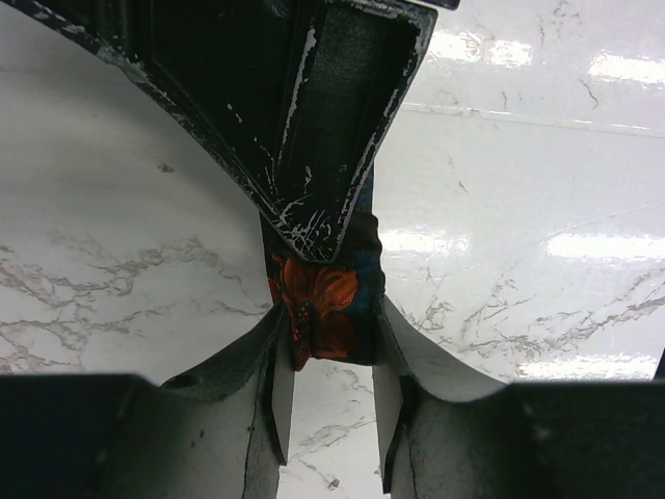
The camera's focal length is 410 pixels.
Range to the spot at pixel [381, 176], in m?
0.155 meters
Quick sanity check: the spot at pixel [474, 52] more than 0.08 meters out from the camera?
Yes
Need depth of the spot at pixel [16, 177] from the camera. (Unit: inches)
5.3 inches
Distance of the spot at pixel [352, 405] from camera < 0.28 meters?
Yes
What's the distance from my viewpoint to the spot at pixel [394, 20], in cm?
8.5 centimeters
